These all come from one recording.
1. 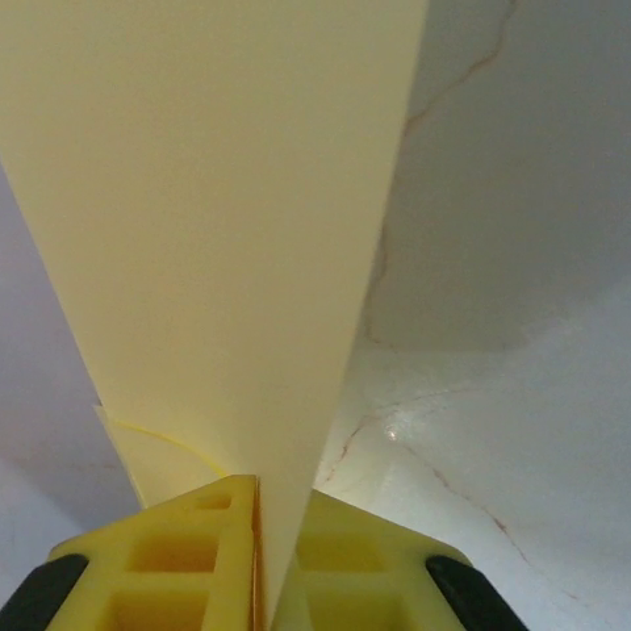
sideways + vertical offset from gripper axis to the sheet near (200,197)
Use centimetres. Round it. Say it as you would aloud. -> one centimetre to the left, then five centimetres up
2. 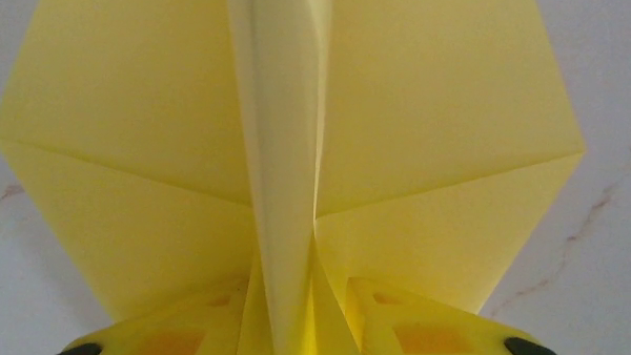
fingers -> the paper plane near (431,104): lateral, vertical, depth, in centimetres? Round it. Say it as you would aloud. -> three centimetres to the right, then four centimetres up, then two centimetres forward
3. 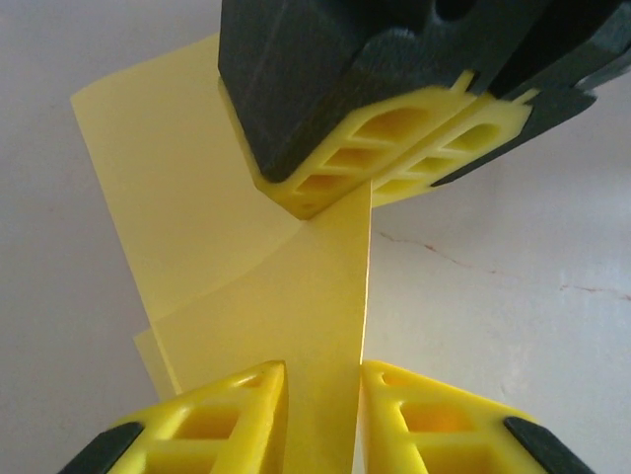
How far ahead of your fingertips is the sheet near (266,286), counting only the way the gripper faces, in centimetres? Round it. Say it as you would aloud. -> four centimetres
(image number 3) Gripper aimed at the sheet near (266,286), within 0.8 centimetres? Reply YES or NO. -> NO
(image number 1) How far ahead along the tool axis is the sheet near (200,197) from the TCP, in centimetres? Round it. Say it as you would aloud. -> two centimetres
